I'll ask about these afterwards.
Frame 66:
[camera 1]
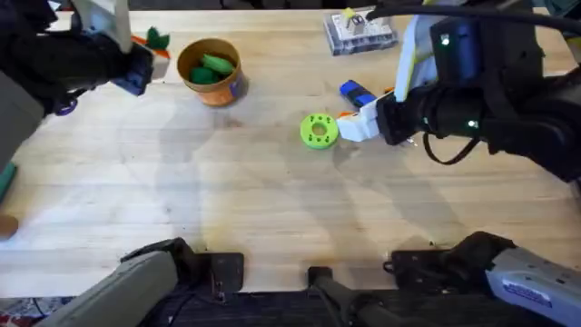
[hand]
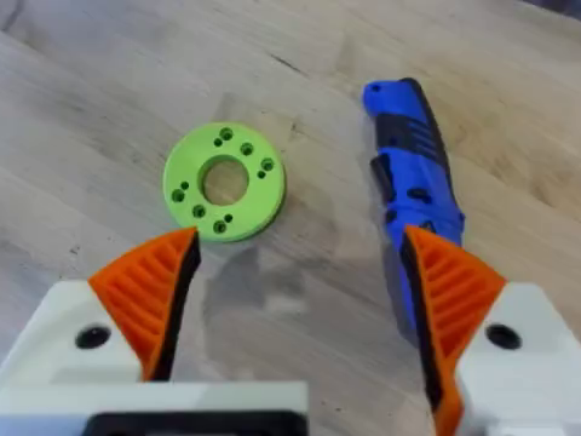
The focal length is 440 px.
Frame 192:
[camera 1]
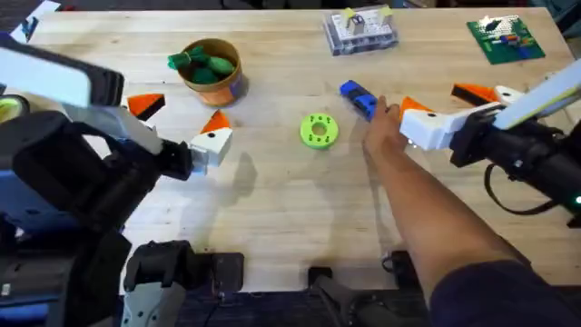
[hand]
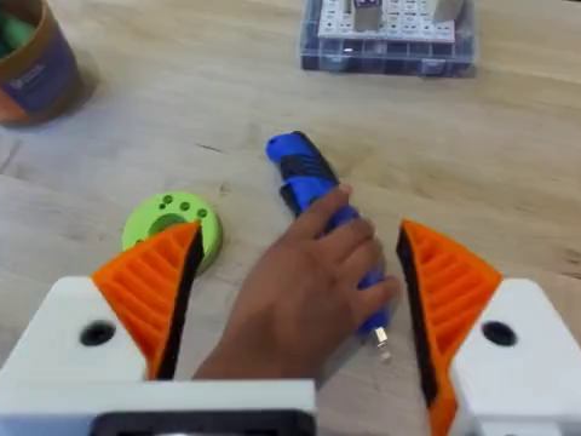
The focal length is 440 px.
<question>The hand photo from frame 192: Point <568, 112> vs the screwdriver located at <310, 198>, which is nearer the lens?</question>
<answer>The screwdriver located at <310, 198></answer>
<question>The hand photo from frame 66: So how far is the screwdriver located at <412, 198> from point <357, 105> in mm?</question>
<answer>~97mm</answer>
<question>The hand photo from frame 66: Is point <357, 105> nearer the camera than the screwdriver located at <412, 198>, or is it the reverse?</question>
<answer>The screwdriver located at <412, 198></answer>
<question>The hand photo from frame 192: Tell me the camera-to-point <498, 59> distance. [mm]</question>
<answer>~441mm</answer>
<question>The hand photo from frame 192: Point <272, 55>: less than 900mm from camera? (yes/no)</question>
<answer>Yes</answer>
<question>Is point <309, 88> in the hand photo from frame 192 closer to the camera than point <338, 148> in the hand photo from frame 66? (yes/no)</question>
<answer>No</answer>
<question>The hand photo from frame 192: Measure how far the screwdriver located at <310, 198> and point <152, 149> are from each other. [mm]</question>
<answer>~191mm</answer>
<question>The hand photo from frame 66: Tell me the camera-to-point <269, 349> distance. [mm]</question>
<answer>~324mm</answer>
